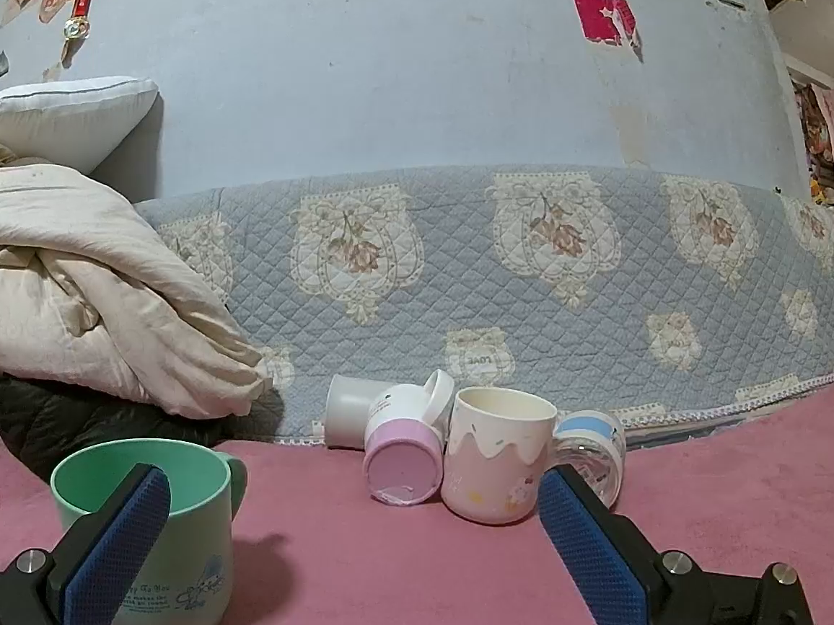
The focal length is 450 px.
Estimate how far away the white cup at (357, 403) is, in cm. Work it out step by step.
True span ≈ 7.3 cm
Edge pixels: (351, 448), (361, 379)
Apparent span = √((361 - 351)² + (448 - 379)²) = 70 px
Distance = focal length × true span / apparent span = 450 × 7.3 / 70 = 46.9 cm
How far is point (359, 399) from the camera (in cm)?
44.6
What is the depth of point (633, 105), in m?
0.589
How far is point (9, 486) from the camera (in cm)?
31.9
